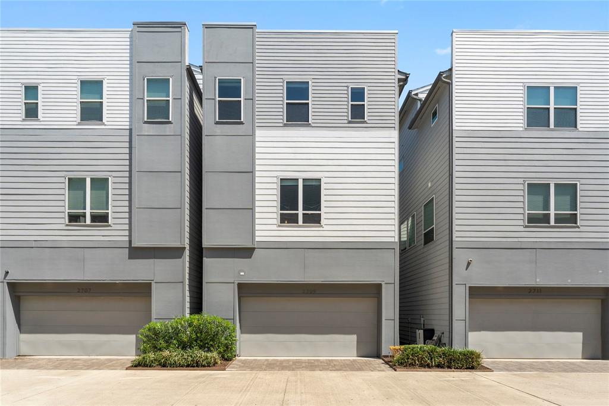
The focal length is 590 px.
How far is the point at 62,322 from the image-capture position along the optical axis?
17.0 metres

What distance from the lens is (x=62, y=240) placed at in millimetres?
16641

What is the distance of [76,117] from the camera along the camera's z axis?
55.7 ft

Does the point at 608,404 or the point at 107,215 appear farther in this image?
the point at 107,215

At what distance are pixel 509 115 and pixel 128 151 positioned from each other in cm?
1082

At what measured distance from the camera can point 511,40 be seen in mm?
16875

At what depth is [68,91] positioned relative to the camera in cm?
1703

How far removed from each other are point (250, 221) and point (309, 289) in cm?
262

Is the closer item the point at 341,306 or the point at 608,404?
the point at 608,404

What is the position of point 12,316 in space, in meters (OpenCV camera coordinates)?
(-8.21, 3.18, 16.69)

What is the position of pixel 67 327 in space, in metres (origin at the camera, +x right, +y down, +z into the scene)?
(-6.76, 3.55, 16.95)

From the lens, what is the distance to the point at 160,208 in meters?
16.6

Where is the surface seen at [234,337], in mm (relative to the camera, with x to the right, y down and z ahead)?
(-1889, 3625, 16062)

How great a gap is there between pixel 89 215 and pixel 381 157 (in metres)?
8.43

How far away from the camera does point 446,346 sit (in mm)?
15867

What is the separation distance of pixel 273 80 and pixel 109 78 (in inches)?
184

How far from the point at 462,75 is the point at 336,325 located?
7990 millimetres

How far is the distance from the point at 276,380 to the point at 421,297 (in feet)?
28.0

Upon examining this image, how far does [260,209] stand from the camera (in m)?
16.9

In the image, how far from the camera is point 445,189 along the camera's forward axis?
679 inches

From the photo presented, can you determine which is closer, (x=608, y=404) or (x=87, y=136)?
(x=608, y=404)
